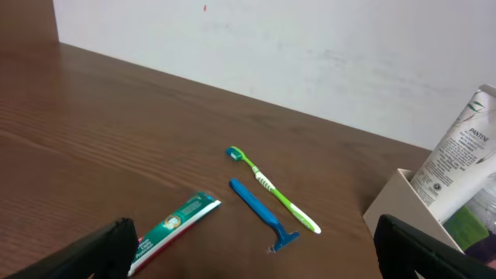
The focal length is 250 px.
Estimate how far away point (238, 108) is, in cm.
55.4
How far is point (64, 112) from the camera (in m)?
0.394
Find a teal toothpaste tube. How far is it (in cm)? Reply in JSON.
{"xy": [202, 204], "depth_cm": 29.5}
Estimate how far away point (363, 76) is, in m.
0.552
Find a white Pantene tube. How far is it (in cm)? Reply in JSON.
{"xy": [459, 165], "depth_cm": 25.1}
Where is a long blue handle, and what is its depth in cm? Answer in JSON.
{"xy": [266, 215], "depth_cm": 29.9}
